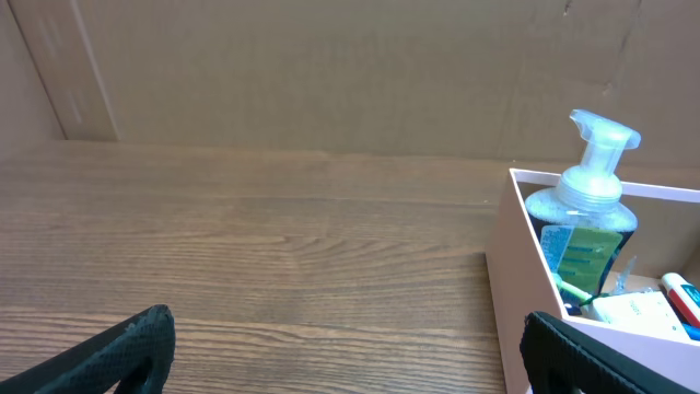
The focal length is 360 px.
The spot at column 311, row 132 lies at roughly 23.4 inches from the camera.
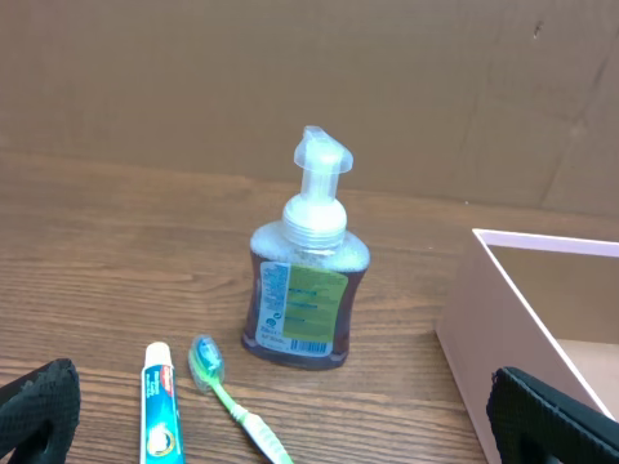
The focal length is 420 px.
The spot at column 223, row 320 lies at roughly 13.7 inches from the camera.
